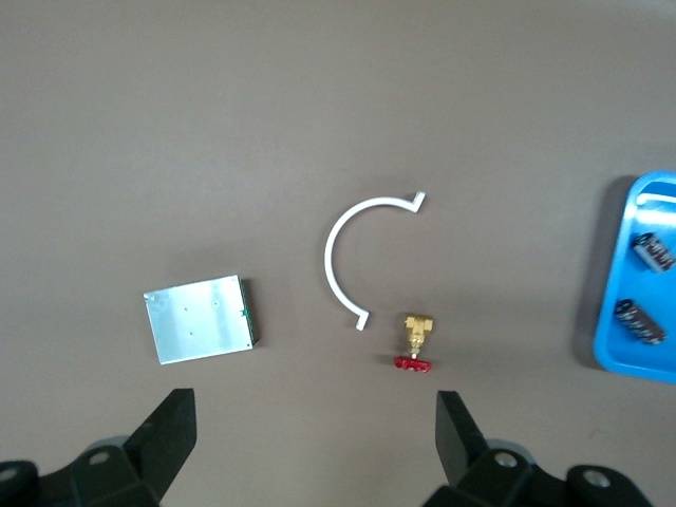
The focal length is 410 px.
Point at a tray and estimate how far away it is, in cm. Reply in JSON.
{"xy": [620, 353], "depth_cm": 54.9}
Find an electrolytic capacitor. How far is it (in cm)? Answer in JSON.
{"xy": [637, 321], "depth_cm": 52.2}
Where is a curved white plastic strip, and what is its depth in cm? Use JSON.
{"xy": [381, 201], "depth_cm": 53.3}
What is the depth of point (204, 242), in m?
0.569
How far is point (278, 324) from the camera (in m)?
0.573
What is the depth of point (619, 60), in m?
0.530
